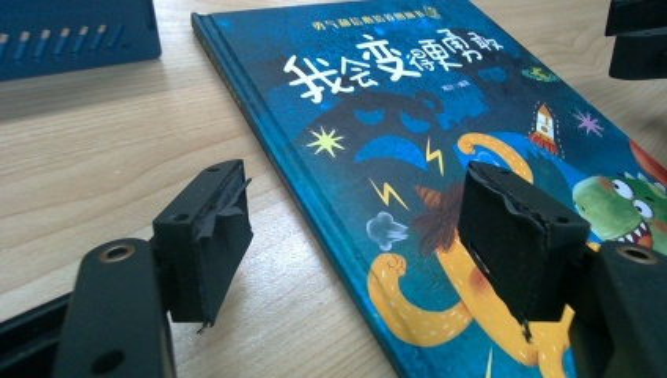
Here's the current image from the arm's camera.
Input: In this picture, how far from the camera is the surface at <526, 81>? A rough figure will do. Answer in a sentence.
Output: The z-distance from the camera to the surface at <526, 81> is 0.23 m.
Input: How far apart, point to point, are the surface at <658, 222> and the surface at <386, 296>? A rough figure will do. Answer in a sentence.
Output: The distance of the surface at <658, 222> from the surface at <386, 296> is about 0.16 m.
Input: From the camera's point of view, is the surface at <386, 296> or the surface at <235, 230> farther away? Answer in a sentence.
Output: Between the surface at <235, 230> and the surface at <386, 296>, the object deeper in the scene is the surface at <386, 296>.
Input: As seen in the photo, which lies farther from the camera: the surface at <658, 222> or the surface at <274, 328>? Answer in a sentence.
Output: Ranking the surface at <658, 222> and the surface at <274, 328> by depth, the farther comes out as the surface at <658, 222>.
Input: Give me the depth of the surface at <178, 331>. A rough figure will do. Answer in a sentence.
Output: The photo places the surface at <178, 331> at a depth of 0.11 m.
Input: If you measured straight from the surface at <235, 230> to the surface at <178, 331> with a ruler, what would you get? A rough figure will do. Answer in a sentence.
Output: Between the surface at <235, 230> and the surface at <178, 331>, the distance is 0.04 m.
